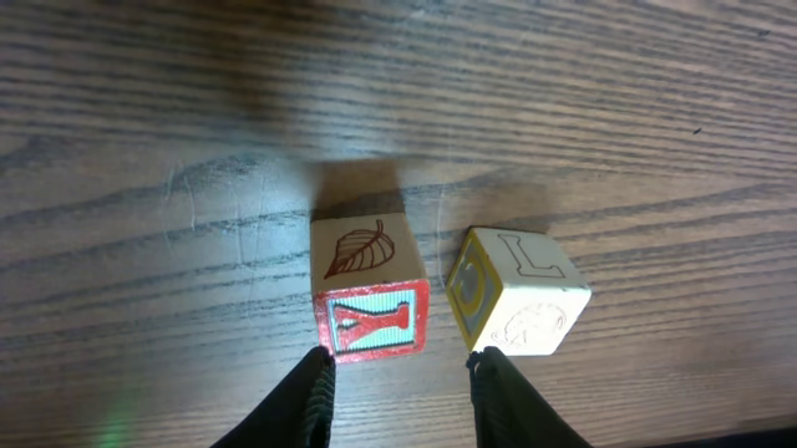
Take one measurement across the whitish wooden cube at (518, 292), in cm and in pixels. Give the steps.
Real size: about 4.5 cm
Opposite edges: (447, 284), (587, 301)
Apparent size = sqrt((587 - 447)^2 + (301 - 284)^2) = 141 px
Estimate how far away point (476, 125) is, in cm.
11.2
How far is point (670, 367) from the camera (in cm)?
21.6
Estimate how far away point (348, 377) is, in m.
0.170
